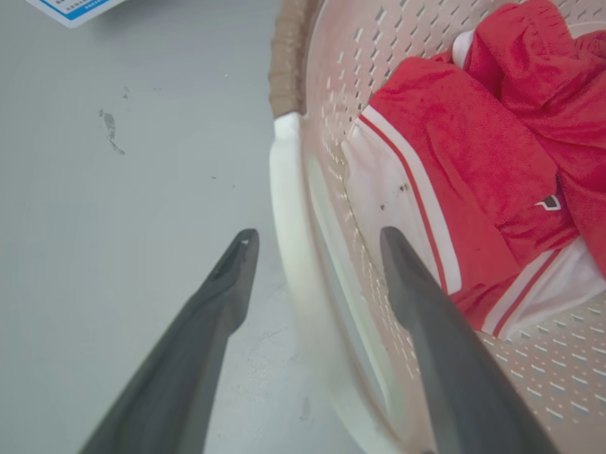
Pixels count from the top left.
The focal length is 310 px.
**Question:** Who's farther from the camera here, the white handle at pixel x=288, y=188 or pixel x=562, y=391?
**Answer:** Pixel x=562, y=391.

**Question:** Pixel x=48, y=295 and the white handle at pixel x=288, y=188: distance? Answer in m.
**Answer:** 0.345m.

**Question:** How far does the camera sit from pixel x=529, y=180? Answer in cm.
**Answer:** 17.9cm.

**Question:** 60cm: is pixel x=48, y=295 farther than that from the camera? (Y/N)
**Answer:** N.

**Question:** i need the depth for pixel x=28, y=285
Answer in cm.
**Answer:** 32.7cm.

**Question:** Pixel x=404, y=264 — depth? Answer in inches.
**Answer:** 3.2in.

